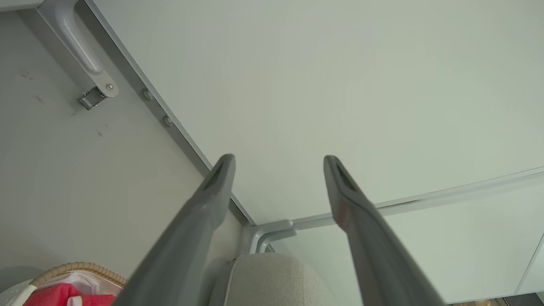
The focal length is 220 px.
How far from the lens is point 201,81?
0.598 metres

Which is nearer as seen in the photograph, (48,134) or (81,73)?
(48,134)

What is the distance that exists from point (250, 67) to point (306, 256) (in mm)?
919

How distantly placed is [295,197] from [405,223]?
1.503ft

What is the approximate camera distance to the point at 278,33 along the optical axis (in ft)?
1.666

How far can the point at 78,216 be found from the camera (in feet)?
1.438

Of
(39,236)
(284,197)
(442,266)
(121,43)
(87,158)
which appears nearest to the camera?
(39,236)

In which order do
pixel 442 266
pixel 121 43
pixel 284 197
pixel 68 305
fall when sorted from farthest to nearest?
pixel 442 266 → pixel 284 197 → pixel 121 43 → pixel 68 305

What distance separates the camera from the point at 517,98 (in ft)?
1.728

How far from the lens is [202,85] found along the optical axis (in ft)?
1.981

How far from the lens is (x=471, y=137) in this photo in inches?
24.15

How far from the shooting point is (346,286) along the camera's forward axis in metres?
1.229

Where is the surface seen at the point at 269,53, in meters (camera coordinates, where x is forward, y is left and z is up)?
(0.539, 0.007, 0.248)

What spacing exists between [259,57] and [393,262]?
561mm

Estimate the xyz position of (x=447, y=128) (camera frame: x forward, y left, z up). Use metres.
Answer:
(0.605, -0.498, 0.070)

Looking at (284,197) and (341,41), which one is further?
(284,197)

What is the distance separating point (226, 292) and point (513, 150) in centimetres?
94.9

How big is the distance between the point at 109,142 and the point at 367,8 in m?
0.681

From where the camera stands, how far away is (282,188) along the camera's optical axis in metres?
0.824

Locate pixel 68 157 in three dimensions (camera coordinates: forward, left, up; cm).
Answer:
(44.8, 43.0, -1.0)

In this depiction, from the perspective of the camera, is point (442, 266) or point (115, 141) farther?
point (442, 266)

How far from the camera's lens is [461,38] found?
0.463 meters

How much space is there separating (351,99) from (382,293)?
23.51 inches
